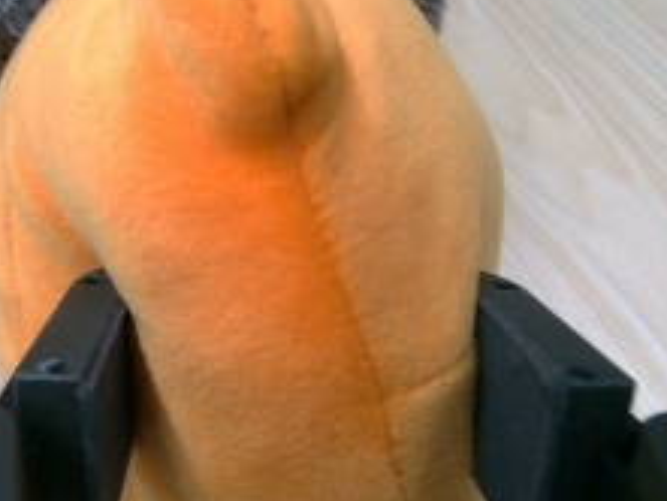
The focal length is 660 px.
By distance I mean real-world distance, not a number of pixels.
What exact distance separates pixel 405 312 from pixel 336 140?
0.023 meters

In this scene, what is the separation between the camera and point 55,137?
0.077 metres

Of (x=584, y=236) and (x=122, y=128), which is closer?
(x=122, y=128)

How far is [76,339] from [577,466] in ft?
0.189

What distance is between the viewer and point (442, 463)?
88mm

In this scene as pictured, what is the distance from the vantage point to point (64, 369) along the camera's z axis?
0.068 meters

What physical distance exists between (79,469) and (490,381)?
0.051m

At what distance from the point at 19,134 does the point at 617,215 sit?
0.191 m

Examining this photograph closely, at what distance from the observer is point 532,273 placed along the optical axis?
0.215 m

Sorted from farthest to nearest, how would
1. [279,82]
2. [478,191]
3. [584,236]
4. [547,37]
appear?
[547,37], [584,236], [478,191], [279,82]

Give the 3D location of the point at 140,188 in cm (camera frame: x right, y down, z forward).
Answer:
(-2.2, -0.7, 7.3)

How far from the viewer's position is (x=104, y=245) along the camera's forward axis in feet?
0.254

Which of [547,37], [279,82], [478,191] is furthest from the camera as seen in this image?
[547,37]

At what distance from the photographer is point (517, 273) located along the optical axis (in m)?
0.215

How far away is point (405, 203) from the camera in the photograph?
82 millimetres

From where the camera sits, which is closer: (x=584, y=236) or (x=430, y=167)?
(x=430, y=167)

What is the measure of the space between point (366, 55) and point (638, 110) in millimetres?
214

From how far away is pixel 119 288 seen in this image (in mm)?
80

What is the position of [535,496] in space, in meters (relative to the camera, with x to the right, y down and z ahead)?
(0.022, 0.027, 0.076)

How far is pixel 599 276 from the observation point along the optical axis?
214mm

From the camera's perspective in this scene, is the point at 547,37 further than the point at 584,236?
Yes

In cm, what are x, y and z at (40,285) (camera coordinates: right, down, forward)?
(-4.5, 0.5, 9.6)
